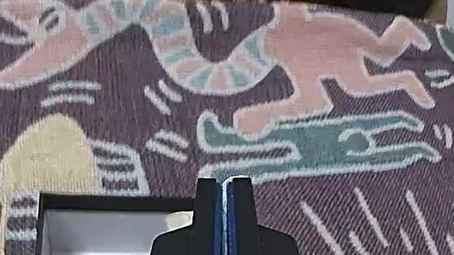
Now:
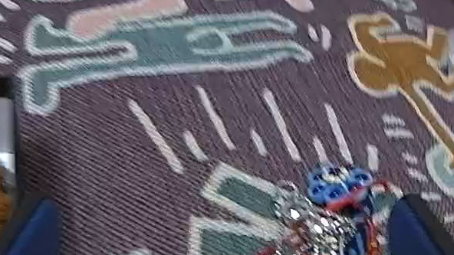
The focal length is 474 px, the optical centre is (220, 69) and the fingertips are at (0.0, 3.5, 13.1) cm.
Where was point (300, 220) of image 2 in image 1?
out of view
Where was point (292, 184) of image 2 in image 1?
out of view
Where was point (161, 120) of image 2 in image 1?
[328, 220]
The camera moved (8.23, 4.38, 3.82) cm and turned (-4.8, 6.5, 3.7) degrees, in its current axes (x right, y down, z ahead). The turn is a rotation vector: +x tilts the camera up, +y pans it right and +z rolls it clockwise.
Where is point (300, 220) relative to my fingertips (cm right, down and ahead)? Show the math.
Same point in image 1: out of view, so can't triangulate
Depth by eye ≈ 24.7 cm
Right of the camera ≈ 4.4 cm
Down from the camera ≈ 8.3 cm
From the fingertips = (right, down, depth) - fingertips = (4.4, 8.3, 24.7) - (0.0, 3.5, 13.1) = (4.4, 4.8, 11.6) cm
Between the fingers? no
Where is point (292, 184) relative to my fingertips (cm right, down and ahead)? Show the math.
Same point in image 1: out of view, so can't triangulate
Depth by eye ≈ 27.5 cm
Right of the camera ≈ 4.3 cm
Down from the camera ≈ 6.9 cm
From the fingertips = (right, down, depth) - fingertips = (4.3, 6.9, 27.5) - (0.0, 3.5, 13.1) = (4.3, 3.4, 14.4) cm
Between the fingers? no
